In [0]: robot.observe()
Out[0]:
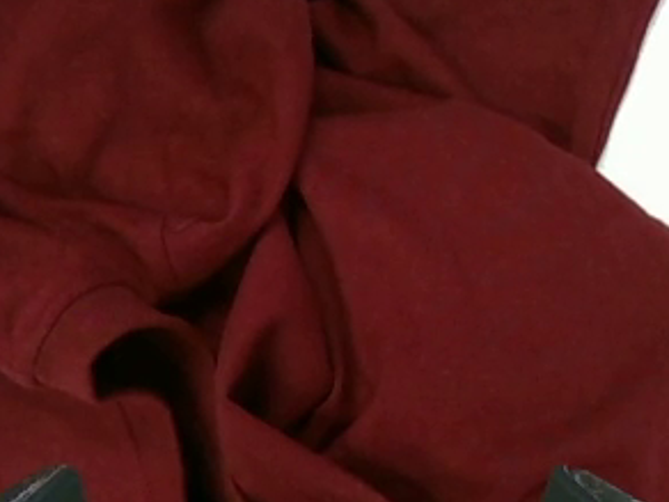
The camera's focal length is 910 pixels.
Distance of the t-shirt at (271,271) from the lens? 26.3 centimetres
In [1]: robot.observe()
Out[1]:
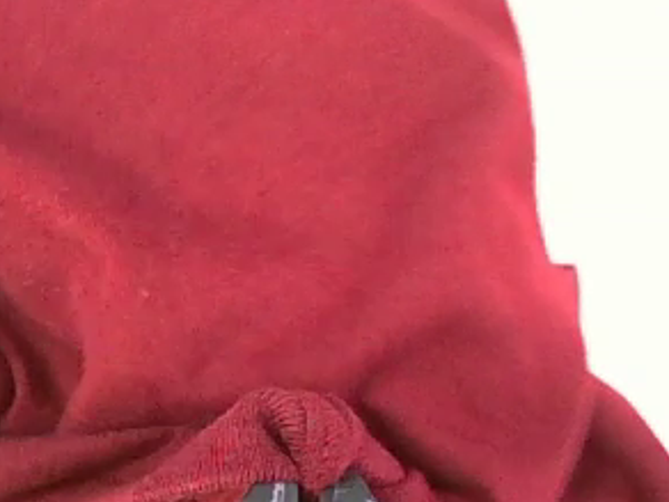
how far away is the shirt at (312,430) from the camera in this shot 13.2 centimetres
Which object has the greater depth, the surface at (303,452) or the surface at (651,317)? The surface at (651,317)
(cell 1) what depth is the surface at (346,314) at 16.0 centimetres
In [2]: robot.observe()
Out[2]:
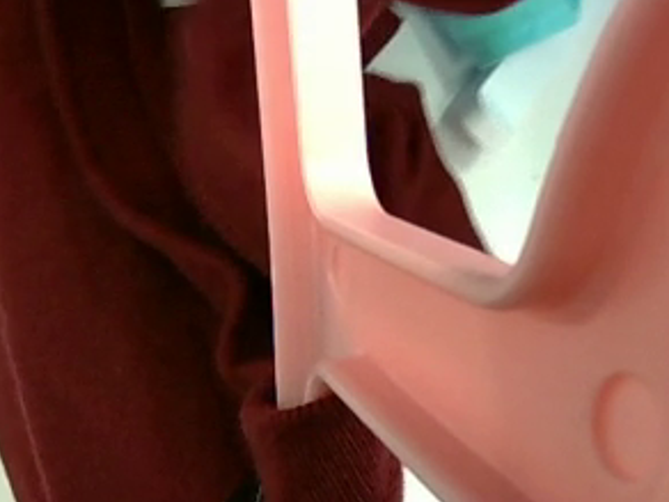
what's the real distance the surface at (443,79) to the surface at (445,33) 2.3 centimetres
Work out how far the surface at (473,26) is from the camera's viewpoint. 46.3 centimetres
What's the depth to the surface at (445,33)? 48.7 centimetres
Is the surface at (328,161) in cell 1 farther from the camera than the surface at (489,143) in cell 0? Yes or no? No
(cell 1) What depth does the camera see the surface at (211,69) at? 16.4 centimetres
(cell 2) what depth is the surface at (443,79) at 49.1 centimetres
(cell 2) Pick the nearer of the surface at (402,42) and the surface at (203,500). The surface at (203,500)
